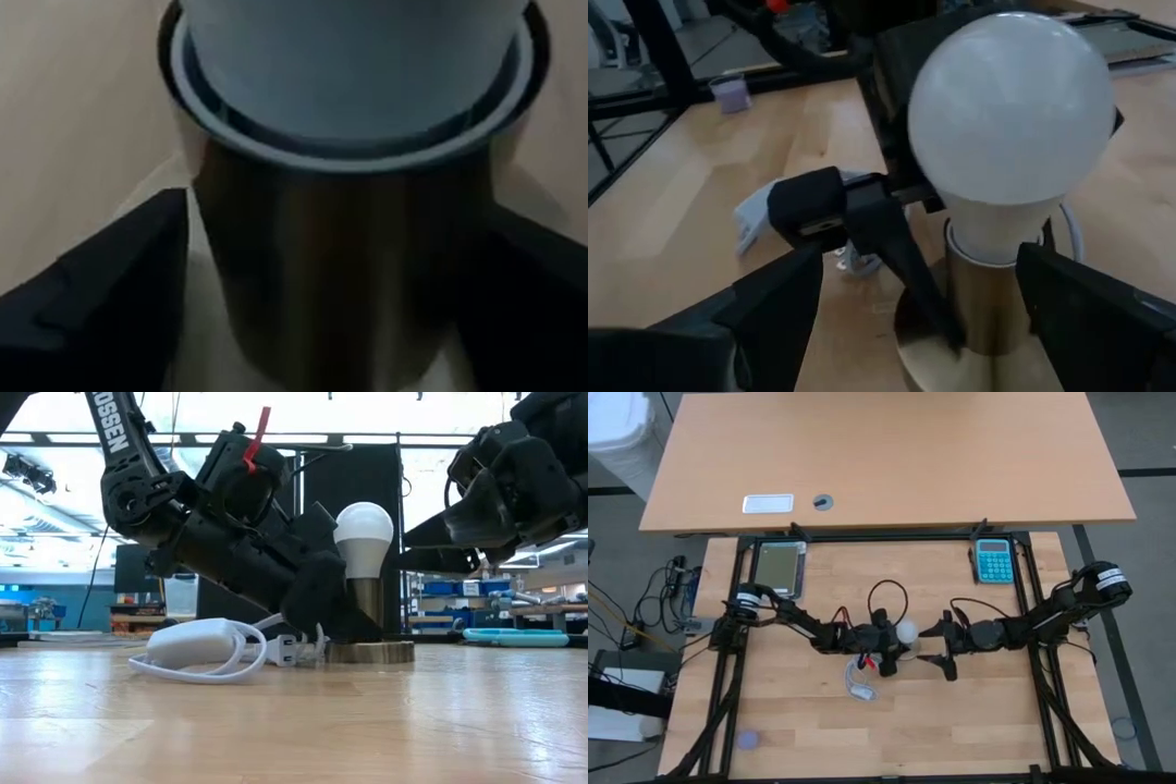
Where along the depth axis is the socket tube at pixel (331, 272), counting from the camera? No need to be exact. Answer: Approximately 8 cm.
